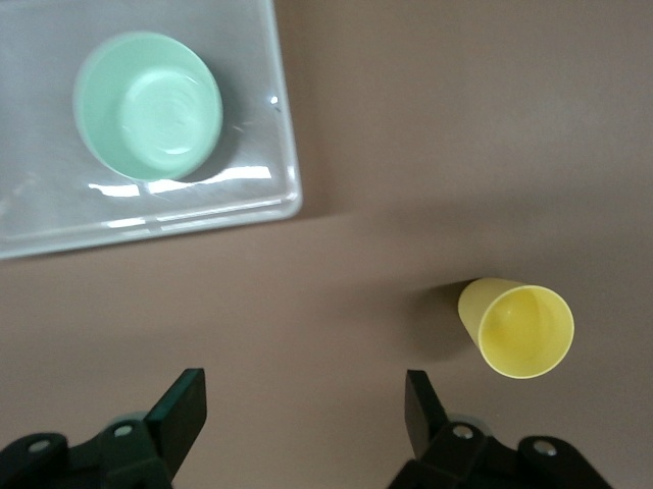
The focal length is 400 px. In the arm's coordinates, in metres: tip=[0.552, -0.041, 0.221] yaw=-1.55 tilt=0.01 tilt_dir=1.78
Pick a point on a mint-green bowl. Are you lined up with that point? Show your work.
Mint-green bowl: pixel (148, 102)
Going straight down, the gripper lands at: (320, 292)
Gap right in the image ≈ -0.157 m
Gap up in the image ≈ 0.183 m
Image right, in the arm's axes = (cos(yaw), sin(yaw)) = (cos(-1.55), sin(-1.55)) = (0.021, -1.000)
Image up, in the arm's axes = (-sin(yaw), cos(yaw)) = (1.000, 0.021)
Move = gap right · image right + gap up · image up = -0.157 · (0.021, -1.000) + 0.183 · (1.000, 0.021) = (0.180, 0.161) m
Goal = tip + move = (0.552, -0.041) + (0.180, 0.161) = (0.732, 0.120) m
Distance to move = √(0.180² + 0.161²) = 0.241 m
Lined up (within 0.02 m)? 0.241 ≥ 0.02, so no
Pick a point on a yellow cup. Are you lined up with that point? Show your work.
Yellow cup: pixel (520, 323)
Going straight down, the gripper lands at: (320, 292)
Gap right in the image ≈ 0.183 m
Gap up in the image ≈ -0.028 m
Image right, in the arm's axes = (cos(yaw), sin(yaw)) = (cos(-1.55), sin(-1.55)) = (0.021, -1.000)
Image up, in the arm's axes = (-sin(yaw), cos(yaw)) = (1.000, 0.021)
Move = gap right · image right + gap up · image up = 0.183 · (0.021, -1.000) + (-0.028) · (1.000, 0.021) = (-0.024, -0.184) m
Goal = tip + move = (0.552, -0.041) + (-0.024, -0.184) = (0.528, -0.225) m
Distance to move = √((-0.024)² + (-0.184)²) = 0.186 m
Lined up (within 0.02 m)? 0.186 ≥ 0.02, so no
